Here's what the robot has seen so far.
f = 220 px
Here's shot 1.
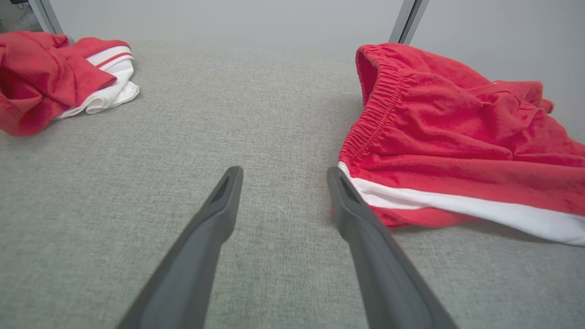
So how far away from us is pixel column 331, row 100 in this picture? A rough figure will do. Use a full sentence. The distance between the lens and pixel column 331, row 100 is 24 cm.
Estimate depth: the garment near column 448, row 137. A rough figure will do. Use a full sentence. Along the camera's viewing axis, the garment near column 448, row 137 is 15 cm out.
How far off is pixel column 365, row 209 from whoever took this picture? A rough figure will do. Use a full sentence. The picture puts pixel column 365, row 209 at a depth of 8 cm.
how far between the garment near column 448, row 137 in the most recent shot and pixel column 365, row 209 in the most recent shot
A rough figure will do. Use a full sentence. A string stretched from the garment near column 448, row 137 in the most recent shot to pixel column 365, row 209 in the most recent shot would measure 12 cm.
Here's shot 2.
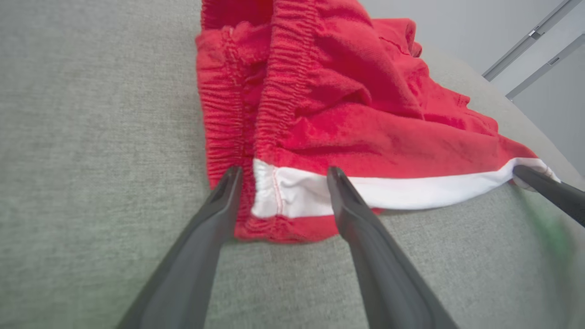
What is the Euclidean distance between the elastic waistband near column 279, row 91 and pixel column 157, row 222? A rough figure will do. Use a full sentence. The distance separating the elastic waistband near column 279, row 91 and pixel column 157, row 222 is roughly 8 cm.
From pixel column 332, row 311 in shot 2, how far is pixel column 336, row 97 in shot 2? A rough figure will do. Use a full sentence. A string stretched from pixel column 332, row 311 in shot 2 to pixel column 336, row 97 in shot 2 would measure 10 cm.
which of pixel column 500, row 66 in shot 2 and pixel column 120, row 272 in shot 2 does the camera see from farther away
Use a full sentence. Of pixel column 500, row 66 in shot 2 and pixel column 120, row 272 in shot 2, the more distant from the viewpoint is pixel column 500, row 66 in shot 2.
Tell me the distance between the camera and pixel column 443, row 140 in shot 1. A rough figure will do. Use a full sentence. The range from the camera to pixel column 443, row 140 in shot 1 is 15 cm.
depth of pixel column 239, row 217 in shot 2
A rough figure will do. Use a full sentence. The range from the camera to pixel column 239, row 217 in shot 2 is 10 cm.
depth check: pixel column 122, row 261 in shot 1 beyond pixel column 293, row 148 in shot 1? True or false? false
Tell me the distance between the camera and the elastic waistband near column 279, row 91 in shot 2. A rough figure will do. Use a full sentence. The depth of the elastic waistband near column 279, row 91 in shot 2 is 10 cm.
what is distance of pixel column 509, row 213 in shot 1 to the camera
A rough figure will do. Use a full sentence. By my estimate, pixel column 509, row 213 in shot 1 is 14 cm from the camera.
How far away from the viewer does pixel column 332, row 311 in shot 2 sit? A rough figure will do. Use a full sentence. By my estimate, pixel column 332, row 311 in shot 2 is 10 cm from the camera.
